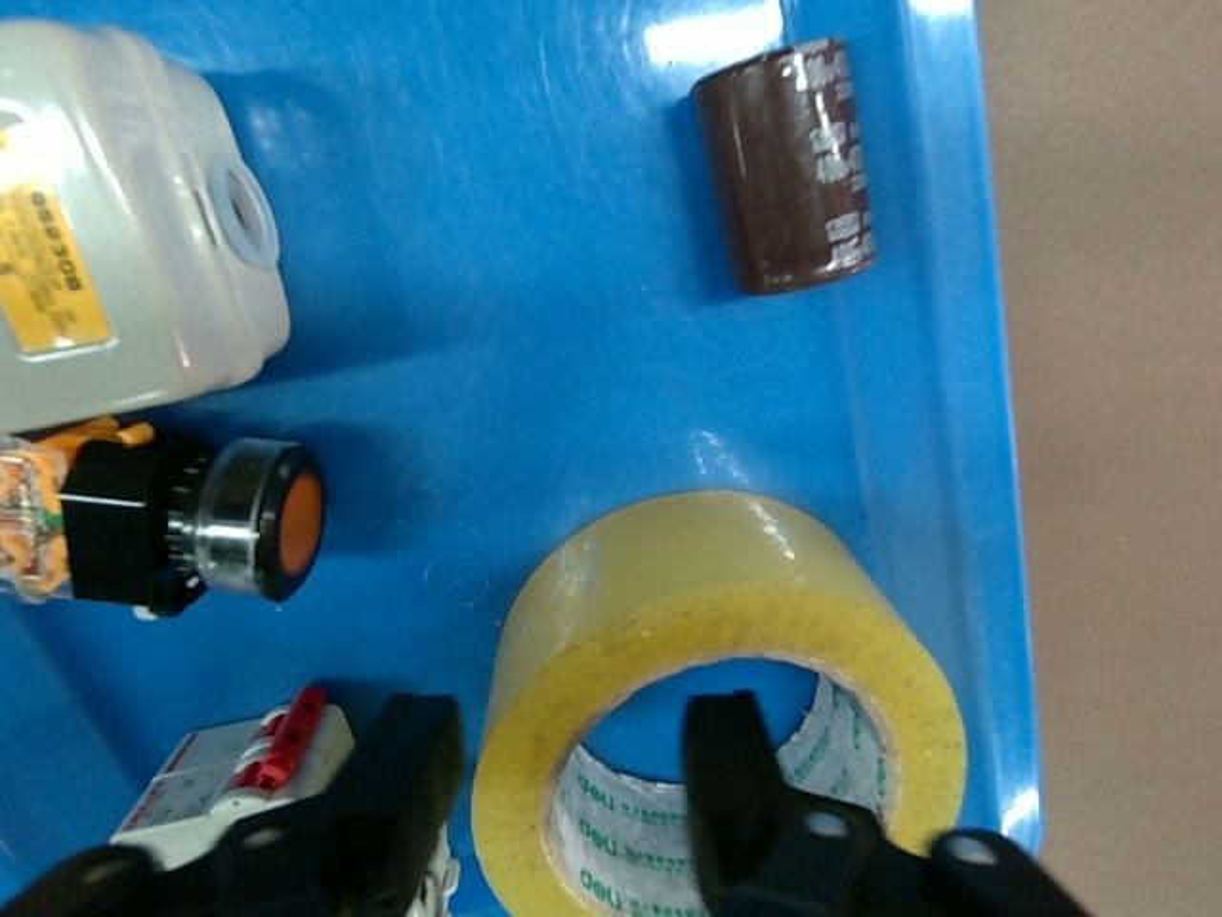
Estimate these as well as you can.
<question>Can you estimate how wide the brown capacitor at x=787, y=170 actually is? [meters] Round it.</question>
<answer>0.03 m</answer>
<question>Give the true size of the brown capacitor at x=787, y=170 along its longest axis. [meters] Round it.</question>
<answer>0.04 m</answer>
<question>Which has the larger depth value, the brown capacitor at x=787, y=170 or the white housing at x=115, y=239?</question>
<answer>the brown capacitor</answer>
